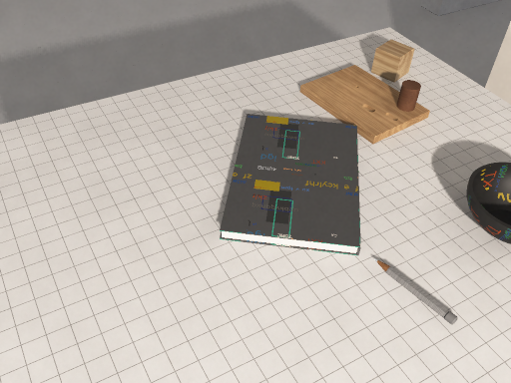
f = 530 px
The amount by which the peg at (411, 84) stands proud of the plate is 0.03 m.
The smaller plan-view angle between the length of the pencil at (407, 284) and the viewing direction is 43 deg.
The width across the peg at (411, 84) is 0.02 m.
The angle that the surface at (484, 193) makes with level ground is 49 deg.
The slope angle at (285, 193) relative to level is 0 deg.
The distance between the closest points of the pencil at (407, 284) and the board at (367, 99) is 0.18 m.
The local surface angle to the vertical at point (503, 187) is 37 deg.
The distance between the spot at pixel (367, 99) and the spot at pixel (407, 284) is 0.29 m.
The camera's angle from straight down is 47 deg.
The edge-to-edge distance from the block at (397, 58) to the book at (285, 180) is 0.14 m.
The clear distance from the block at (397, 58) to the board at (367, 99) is 0.02 m.
